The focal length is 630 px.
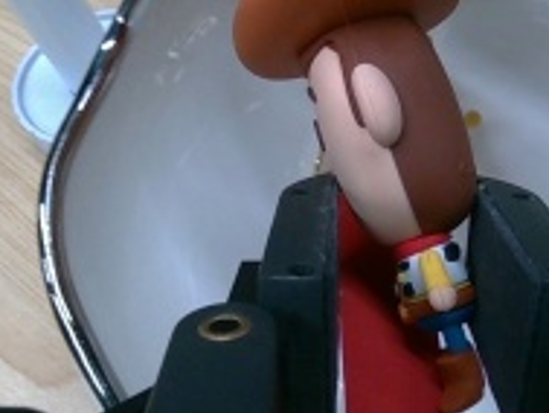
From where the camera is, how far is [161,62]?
0.420 ft

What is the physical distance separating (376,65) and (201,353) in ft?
0.159

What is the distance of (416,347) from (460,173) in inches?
1.09

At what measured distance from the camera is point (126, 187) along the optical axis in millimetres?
127

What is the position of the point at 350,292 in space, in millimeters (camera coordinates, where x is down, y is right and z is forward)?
(14, 12, 101)

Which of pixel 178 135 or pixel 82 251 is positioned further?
pixel 178 135

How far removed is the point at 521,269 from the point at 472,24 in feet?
0.317

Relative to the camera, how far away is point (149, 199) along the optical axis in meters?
0.133

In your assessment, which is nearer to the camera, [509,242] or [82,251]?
[509,242]

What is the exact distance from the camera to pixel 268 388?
6.2 centimetres

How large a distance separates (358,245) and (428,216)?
17 millimetres

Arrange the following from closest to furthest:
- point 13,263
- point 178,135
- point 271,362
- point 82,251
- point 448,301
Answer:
point 271,362 → point 448,301 → point 82,251 → point 178,135 → point 13,263

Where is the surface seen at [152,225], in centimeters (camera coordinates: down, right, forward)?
(0.4, -2.5, 13.4)

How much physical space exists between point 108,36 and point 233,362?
0.075 metres

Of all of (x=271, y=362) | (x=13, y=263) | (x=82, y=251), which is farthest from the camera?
(x=13, y=263)

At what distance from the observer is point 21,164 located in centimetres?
23.1

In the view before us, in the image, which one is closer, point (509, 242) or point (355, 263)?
point (509, 242)

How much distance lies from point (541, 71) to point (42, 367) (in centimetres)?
16.3

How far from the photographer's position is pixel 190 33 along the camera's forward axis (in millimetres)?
130

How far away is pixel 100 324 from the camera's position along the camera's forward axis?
111 millimetres

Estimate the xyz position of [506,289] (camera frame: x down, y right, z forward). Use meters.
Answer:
(0.011, 0.030, 0.079)

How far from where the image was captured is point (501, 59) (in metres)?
0.155

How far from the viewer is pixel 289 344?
7.7 cm
